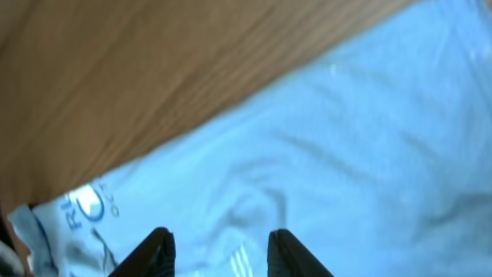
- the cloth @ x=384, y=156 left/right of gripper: right
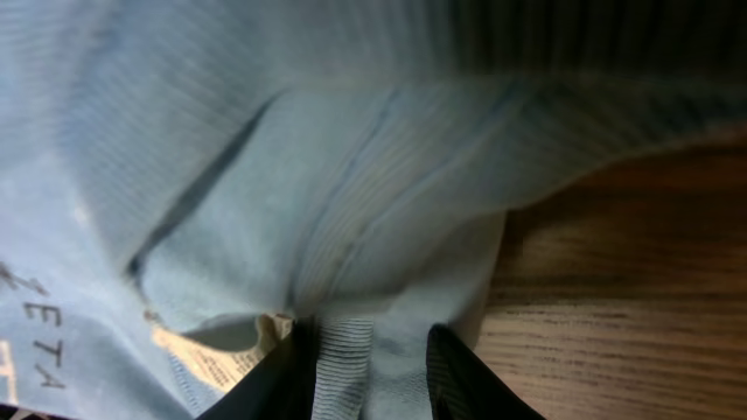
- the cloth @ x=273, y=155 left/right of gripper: left
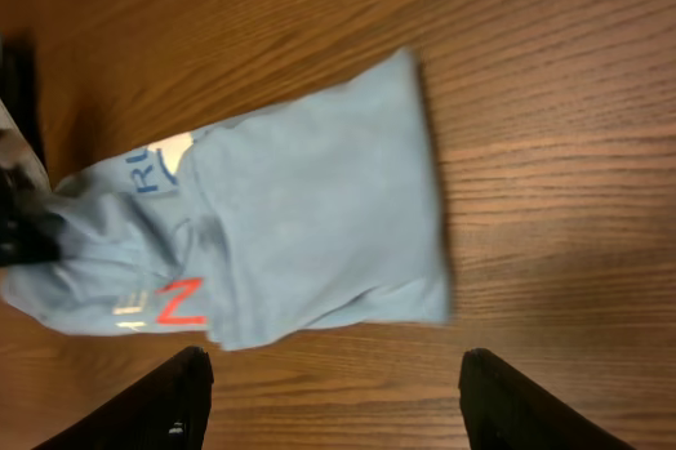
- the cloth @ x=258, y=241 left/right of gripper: left
